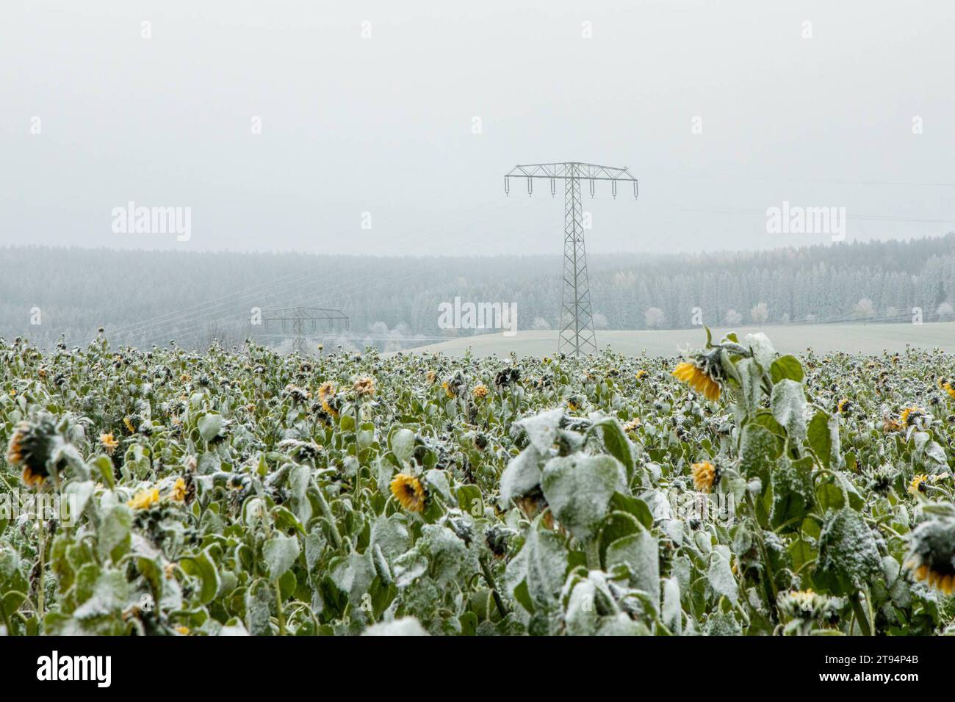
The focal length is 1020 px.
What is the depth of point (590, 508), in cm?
175.8
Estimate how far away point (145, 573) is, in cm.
175.2
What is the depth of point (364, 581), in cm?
247.2
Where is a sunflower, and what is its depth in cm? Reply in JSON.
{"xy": [34, 449], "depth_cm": 198.8}
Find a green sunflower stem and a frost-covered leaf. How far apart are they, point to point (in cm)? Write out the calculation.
Green sunflower stem: at (41, 573), depth ≈ 254.9 cm
Frost-covered leaf: at (582, 490), depth ≈ 175.8 cm
Gap across the image ≈ 131.0 cm
Depth gap = 254.9 − 175.8 = 79.1 cm
Straight-line distance = √(gap across the image² + depth gap²) = √(131.0² + 79.1²) = 153.0 cm
